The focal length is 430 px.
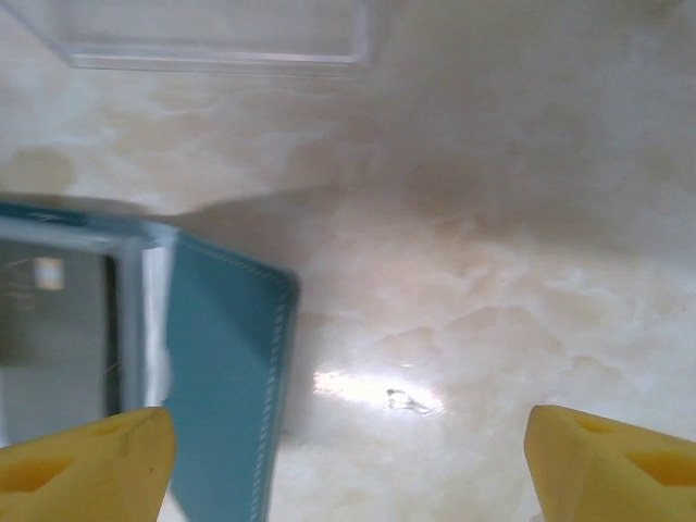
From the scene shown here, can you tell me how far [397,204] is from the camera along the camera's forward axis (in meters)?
0.147

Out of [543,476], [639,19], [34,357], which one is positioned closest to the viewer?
[543,476]

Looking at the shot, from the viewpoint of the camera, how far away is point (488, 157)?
141mm

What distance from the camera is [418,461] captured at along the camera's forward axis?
0.551ft

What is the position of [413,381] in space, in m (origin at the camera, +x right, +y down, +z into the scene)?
(0.025, 0.043, 0.161)

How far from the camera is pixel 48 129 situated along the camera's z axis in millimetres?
151

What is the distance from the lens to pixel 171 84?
0.144 metres

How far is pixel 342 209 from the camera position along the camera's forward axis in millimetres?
149

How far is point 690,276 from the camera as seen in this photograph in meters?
0.144

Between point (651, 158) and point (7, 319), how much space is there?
0.760ft

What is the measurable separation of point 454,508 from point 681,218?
13.6 centimetres

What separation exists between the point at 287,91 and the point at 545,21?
8.4cm

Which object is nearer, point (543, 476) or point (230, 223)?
point (543, 476)

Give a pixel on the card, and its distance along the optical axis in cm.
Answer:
(54, 327), 15.5 cm

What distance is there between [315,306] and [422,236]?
0.046 metres

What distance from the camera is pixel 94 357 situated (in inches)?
6.14

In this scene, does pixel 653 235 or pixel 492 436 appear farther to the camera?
pixel 492 436

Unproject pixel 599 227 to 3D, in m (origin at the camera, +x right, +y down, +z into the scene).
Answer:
(0.085, -0.013, 0.143)
